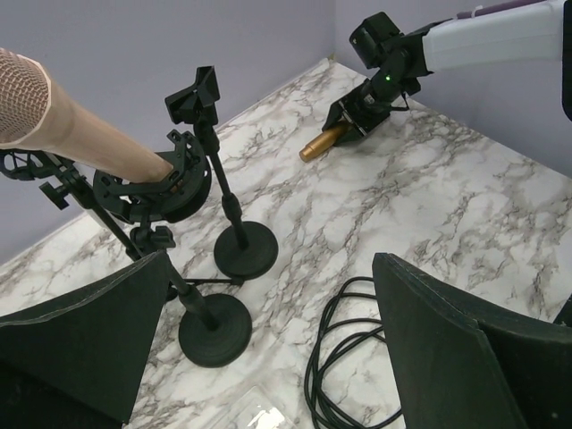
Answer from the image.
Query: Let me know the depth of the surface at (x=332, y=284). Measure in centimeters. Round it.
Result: Depth: 56 cm.
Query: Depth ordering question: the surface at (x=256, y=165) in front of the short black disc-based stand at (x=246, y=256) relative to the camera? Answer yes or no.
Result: no
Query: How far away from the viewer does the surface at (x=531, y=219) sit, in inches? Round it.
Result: Roughly 24 in.
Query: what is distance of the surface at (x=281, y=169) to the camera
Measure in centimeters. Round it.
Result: 71 cm from the camera.
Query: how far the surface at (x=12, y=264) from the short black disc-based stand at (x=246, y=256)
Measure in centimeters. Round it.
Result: 43 cm or so.
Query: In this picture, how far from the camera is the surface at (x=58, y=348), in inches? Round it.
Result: Roughly 3 in.
